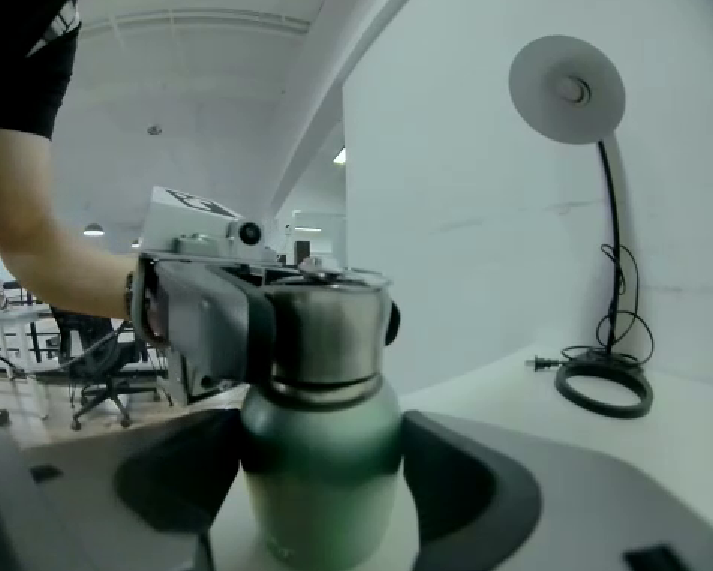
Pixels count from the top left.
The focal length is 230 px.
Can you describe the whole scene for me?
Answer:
A gripper's two dark jaws are on either side of a green bottle with a metallic top, while a person's arm reaches in from the left with another gripper-like device at the bottle's top. To the right, a lamp with a round shade and a coiled cord stands on a white surface against a pale wall. An office-like room with a black swivel chair and hanging lights is visible in the background.
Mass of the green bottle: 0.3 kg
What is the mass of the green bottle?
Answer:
The green bottle has a mass of 0.3 kg.
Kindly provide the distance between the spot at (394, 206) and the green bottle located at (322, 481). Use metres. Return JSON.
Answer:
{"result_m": 0.909}
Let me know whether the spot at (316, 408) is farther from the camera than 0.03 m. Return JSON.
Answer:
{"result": true}
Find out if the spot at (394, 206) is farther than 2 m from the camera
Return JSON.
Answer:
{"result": false}
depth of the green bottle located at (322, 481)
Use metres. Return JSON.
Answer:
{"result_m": 0.073}
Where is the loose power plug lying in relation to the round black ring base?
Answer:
Next to it, on the white surface
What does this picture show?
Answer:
It shows a close-up view of a green bottle with a metallic top between gripper jaws, with a person's arm on the left and a desk lamp on the right.
